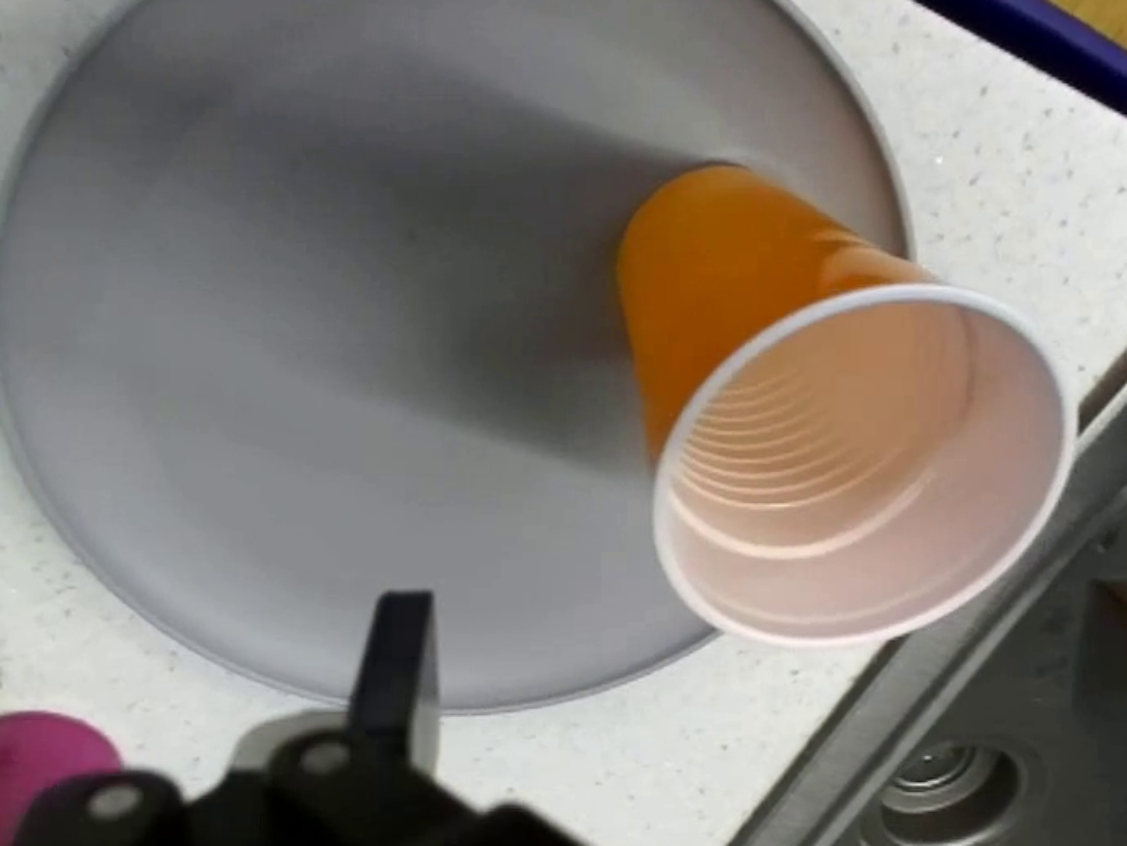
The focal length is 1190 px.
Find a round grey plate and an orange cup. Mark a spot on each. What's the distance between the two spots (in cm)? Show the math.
Round grey plate: pixel (360, 139), depth ≈ 31.7 cm
Orange cup: pixel (853, 387), depth ≈ 31.7 cm
Offset across the image ≈ 14.7 cm
Depth offset = 31.7 − 31.7 = 0.0 cm
Distance = √(offset across the image² + depth offset²) = √(14.7² + 0.0²) = 14.7 cm
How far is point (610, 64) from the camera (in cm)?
31.4
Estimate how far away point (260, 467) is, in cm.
37.0
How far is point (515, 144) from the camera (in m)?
0.323
